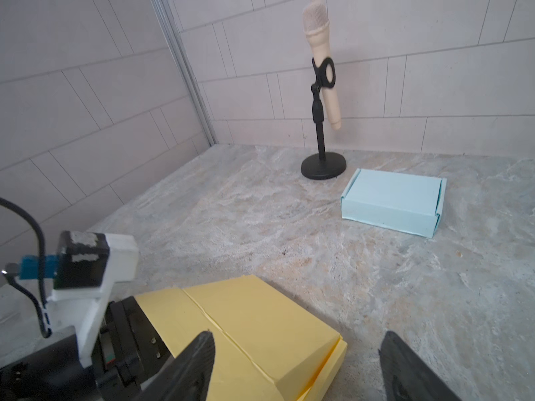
> Is the light-blue box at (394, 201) less than 20 inches from where the fingers end?
(A) Yes
(B) No
A
